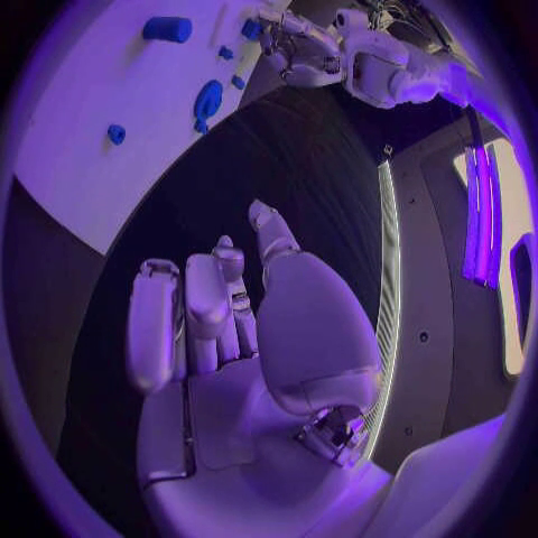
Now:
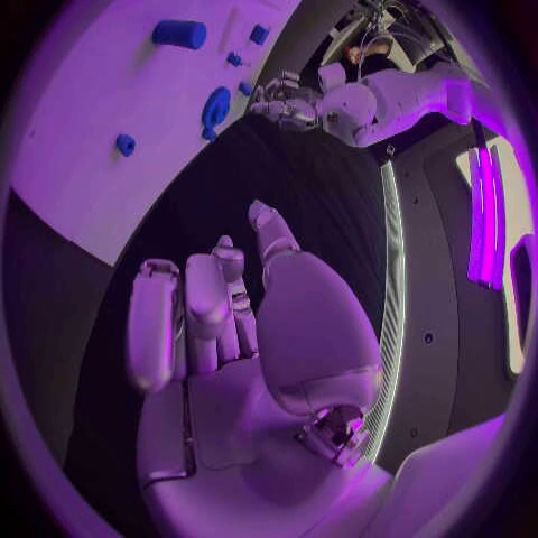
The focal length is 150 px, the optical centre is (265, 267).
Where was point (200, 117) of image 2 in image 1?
[191, 109]
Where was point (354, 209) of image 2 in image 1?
[350, 207]
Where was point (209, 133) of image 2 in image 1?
[201, 126]
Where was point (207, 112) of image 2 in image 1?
[199, 104]
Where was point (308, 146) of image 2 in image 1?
[305, 144]
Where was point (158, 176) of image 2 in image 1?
[150, 167]
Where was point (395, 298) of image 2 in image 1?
[390, 298]
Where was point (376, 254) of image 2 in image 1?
[372, 254]
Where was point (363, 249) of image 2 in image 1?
[359, 248]
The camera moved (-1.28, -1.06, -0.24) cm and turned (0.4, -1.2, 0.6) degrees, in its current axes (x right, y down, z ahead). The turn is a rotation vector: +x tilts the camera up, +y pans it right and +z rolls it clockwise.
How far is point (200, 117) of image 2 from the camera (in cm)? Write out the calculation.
In image 1: (191, 109)
Lens distortion: too large to triangulate
Depth ≈ 18.1 cm
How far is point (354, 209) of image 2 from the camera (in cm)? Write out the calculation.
In image 1: (350, 207)
Lens distortion: too large to triangulate
Depth ≈ 113.7 cm
